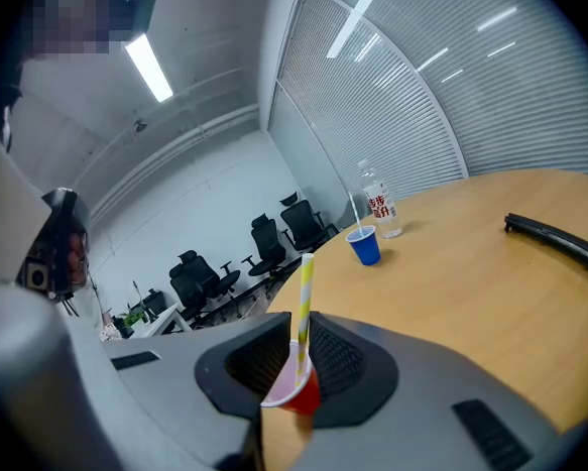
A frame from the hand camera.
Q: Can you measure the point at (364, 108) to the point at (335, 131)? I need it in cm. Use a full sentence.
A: The distance from the point at (364, 108) to the point at (335, 131) is 38.6 cm.
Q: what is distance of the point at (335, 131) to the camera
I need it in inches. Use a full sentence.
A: Along the camera's viewing axis, the point at (335, 131) is 45.8 in out.
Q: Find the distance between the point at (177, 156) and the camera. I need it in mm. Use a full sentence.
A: Relative to the camera, the point at (177, 156) sits at a depth of 2270 mm.
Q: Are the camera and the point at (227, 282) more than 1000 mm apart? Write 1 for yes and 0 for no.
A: 1
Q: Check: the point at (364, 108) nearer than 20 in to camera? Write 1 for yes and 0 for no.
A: 0
